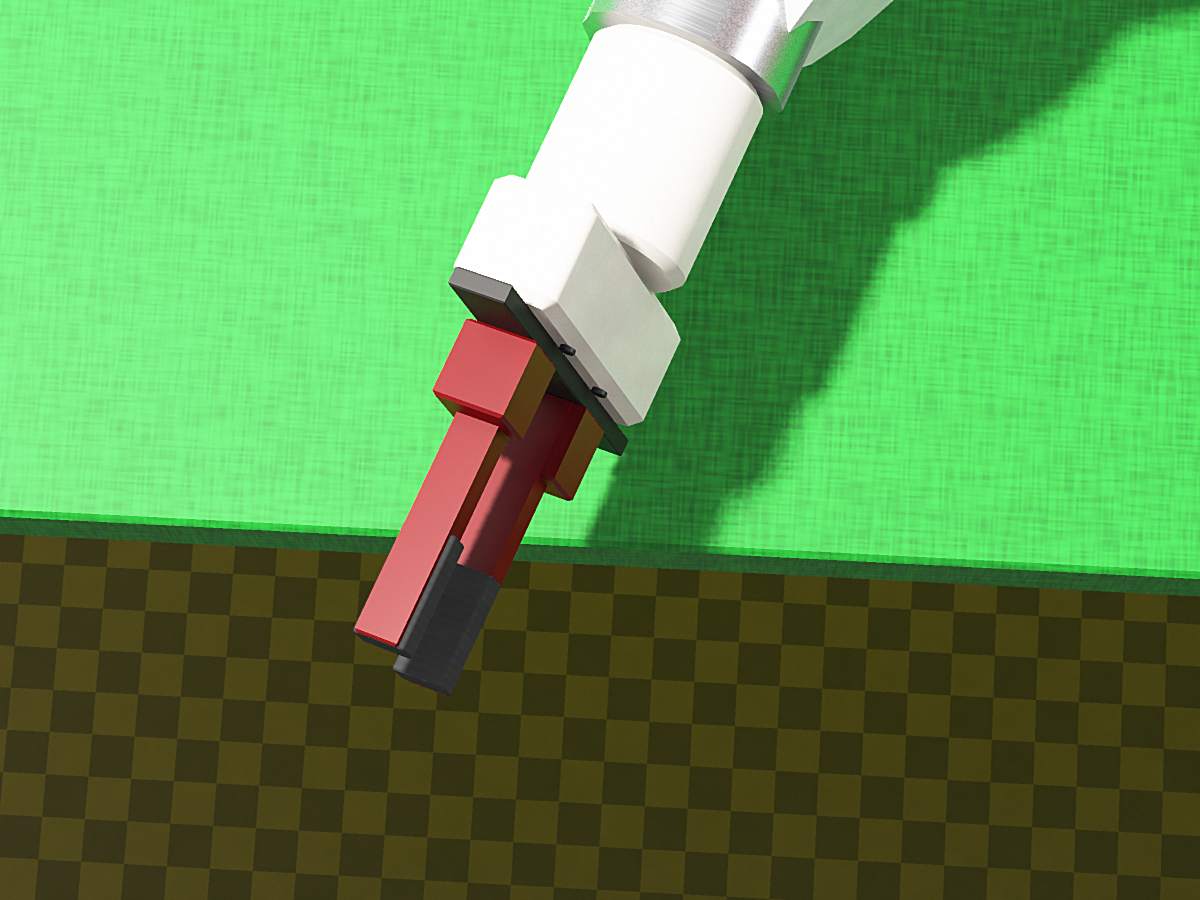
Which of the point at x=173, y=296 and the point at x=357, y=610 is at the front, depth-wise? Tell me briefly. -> The point at x=173, y=296, it seems.
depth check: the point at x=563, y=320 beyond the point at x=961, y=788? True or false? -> False
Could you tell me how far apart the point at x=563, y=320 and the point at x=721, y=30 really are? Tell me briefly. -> Around 0.10 meters, point to point.
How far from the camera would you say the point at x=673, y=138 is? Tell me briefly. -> 1.20 meters.
